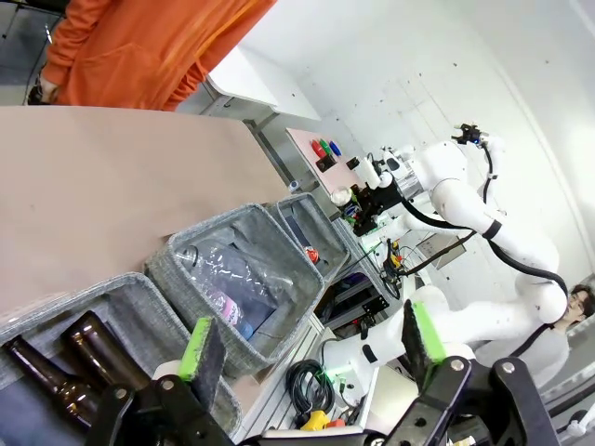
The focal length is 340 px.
Which has the larger depth value, the spot at pixel (x=410, y=123) or the spot at pixel (x=247, y=230)?
The spot at pixel (x=410, y=123)
What is the distance between the camera and the spot at pixel (x=540, y=220)?
237 cm
distance from the spot at pixel (x=410, y=123) to the spot at pixel (x=247, y=230)?
250 cm
Is the gap between the camera and the spot at pixel (x=22, y=255) smaller than 20 cm? Answer yes or no.
No
Is the spot at pixel (x=314, y=61) at less than 200 cm from the camera? Answer yes or no.
No
What's the distance from my viewpoint to the spot at pixel (x=464, y=92)?
244 cm
Report the depth value at the spot at pixel (x=393, y=290).
207 cm
Roughly how far is the spot at pixel (x=314, y=61) from the spot at pixel (x=22, y=255) in the actual scene?
314 cm
